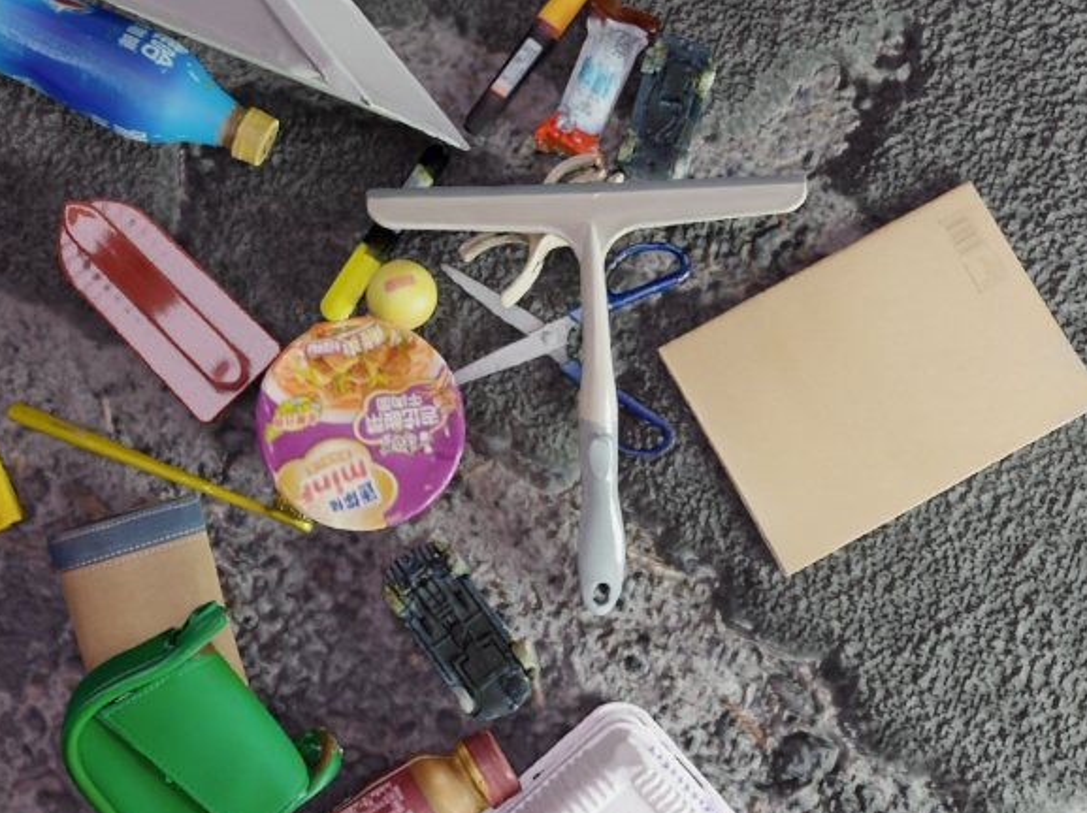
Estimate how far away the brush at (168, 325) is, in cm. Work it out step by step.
Opposite edges: (63, 206), (246, 388)
Physical size across the line of sight ≈ 14.6 cm
Apparent size = √((246 - 63)² + (388 - 206)²) = 258 px
Focal length ≈ 1730 px
Depth = focal length × physical size / apparent size = 1730 × 14.6 / 258 = 97.9 cm
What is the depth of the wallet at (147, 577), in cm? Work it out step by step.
Opposite edges: (196, 496), (246, 684)
Physical size across the line of sight ≈ 10.9 cm
Apparent size = √((246 - 196)² + (684 - 496)²) = 195 px
Depth = focal length × physical size / apparent size = 1730 × 10.9 / 195 = 96.7 cm
